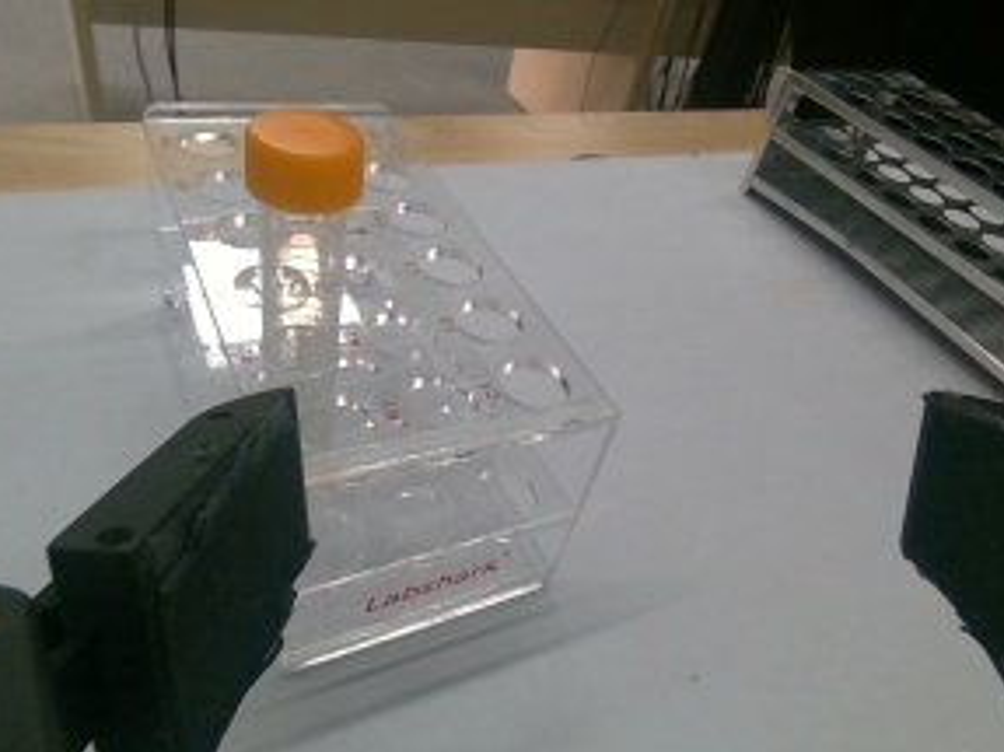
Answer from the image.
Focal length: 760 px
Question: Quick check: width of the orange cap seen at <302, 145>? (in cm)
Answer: 2.0 centimetres

